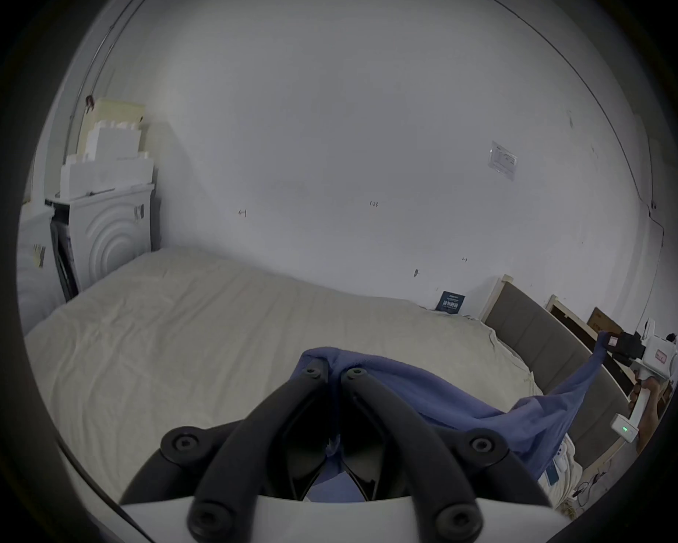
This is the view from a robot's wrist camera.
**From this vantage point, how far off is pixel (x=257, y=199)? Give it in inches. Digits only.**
37.9

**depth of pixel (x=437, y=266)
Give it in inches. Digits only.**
42.8

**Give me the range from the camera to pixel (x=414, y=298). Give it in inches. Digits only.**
45.8

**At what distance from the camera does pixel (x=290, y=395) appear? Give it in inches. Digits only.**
2.8

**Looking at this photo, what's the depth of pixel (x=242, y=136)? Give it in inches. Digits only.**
32.9

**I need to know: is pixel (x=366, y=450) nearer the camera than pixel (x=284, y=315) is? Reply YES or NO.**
YES

